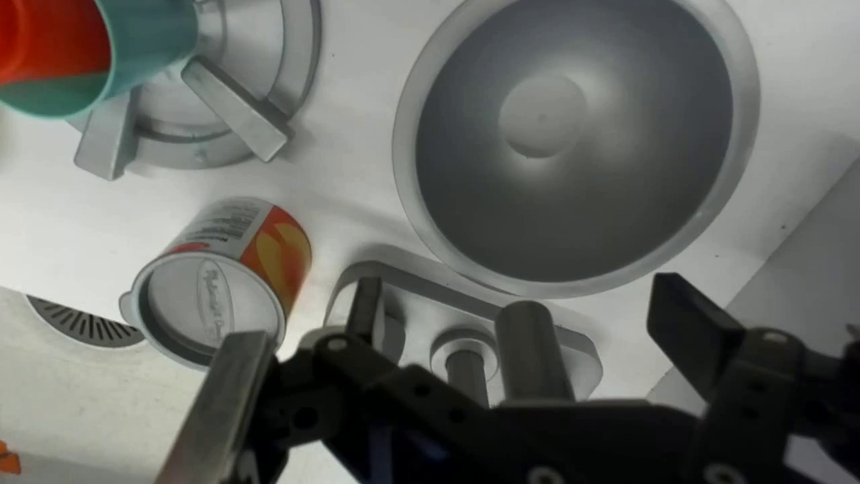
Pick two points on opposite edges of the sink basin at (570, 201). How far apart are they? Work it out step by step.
True size ≈ 17.3 cm
Opposite edges: (392, 149), (750, 149)
Size in pixels = 750 - 392 = 358 px
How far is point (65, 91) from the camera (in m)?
0.172
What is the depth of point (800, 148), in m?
0.253
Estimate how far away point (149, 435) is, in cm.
114.3
